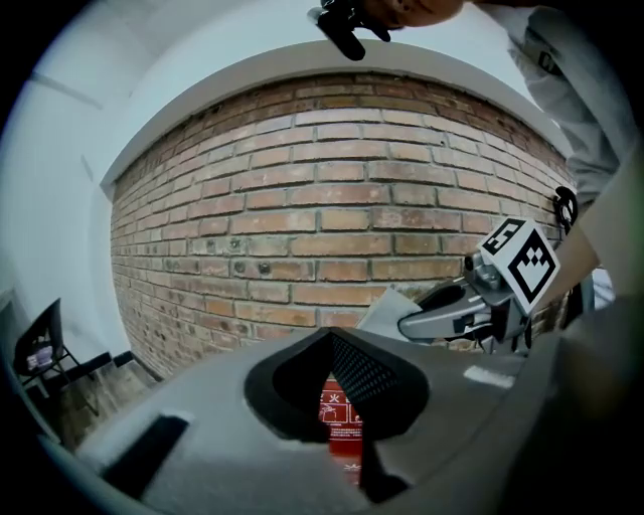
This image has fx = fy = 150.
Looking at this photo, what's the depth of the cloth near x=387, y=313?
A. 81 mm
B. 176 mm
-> B
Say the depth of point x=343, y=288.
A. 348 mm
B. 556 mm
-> A
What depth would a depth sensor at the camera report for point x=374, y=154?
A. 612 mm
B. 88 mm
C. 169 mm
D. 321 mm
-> D
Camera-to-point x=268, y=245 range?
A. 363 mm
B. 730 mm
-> A
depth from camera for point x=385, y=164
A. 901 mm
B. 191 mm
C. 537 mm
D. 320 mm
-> D
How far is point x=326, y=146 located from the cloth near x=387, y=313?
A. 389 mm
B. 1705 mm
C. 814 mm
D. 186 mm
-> A
